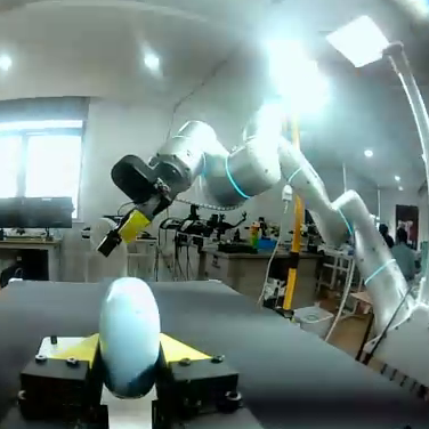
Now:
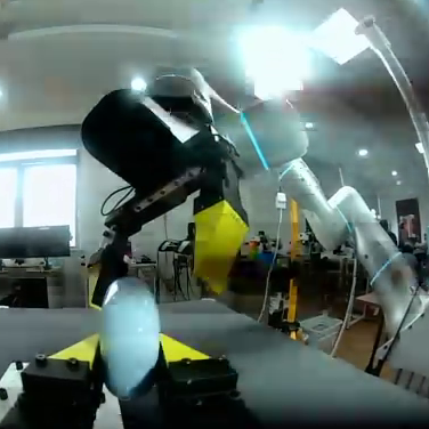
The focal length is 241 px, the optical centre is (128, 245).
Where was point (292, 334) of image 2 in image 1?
[287, 320]
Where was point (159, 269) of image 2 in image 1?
[159, 246]
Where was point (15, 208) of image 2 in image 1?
[18, 177]
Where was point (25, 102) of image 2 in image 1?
[34, 72]
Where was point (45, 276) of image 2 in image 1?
[46, 247]
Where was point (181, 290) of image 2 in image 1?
[180, 268]
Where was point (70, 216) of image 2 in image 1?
[73, 187]
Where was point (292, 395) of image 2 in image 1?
[296, 371]
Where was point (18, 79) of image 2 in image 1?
[29, 49]
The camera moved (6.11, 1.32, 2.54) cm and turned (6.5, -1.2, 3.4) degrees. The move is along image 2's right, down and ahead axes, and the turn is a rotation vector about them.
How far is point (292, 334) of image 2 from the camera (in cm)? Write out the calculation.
Match in image 1: (287, 320)
Lens distortion: too large to triangulate
Estimated depth ≈ 79.5 cm
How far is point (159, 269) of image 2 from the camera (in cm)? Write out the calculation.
Match in image 1: (159, 246)
Lens distortion: small
Without the rotation = (159, 246) rotated by (-6.5, 1.2, -3.4) degrees = (165, 271)
Parallax in x = 165 − 159 = 6 px, too small to triangulate
Estimated depth ≈ 249.9 cm
